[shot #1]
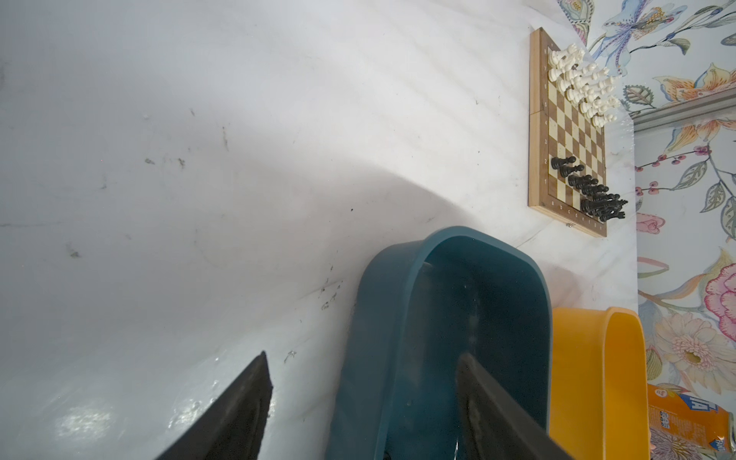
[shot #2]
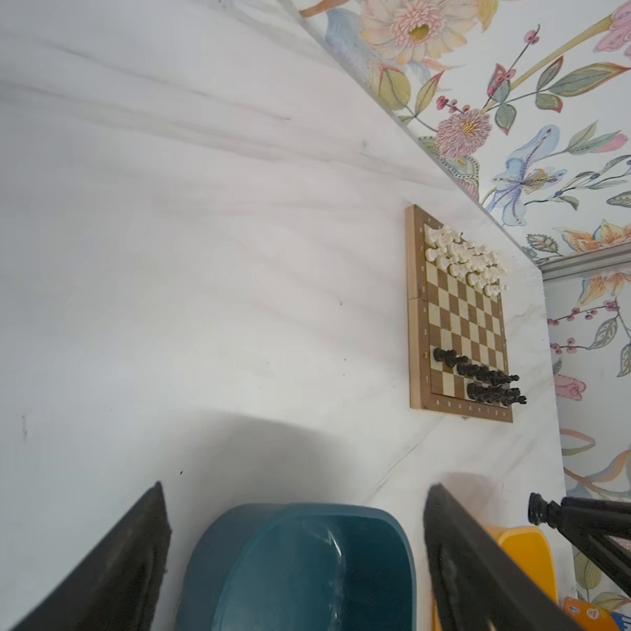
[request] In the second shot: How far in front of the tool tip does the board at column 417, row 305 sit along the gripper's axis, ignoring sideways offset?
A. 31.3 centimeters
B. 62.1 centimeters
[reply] A
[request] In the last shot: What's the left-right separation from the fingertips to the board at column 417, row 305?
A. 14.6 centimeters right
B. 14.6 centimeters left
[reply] A
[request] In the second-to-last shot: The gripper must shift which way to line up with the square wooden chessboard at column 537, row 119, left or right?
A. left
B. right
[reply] B
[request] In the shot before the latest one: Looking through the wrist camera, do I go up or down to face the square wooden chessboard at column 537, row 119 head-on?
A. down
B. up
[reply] B
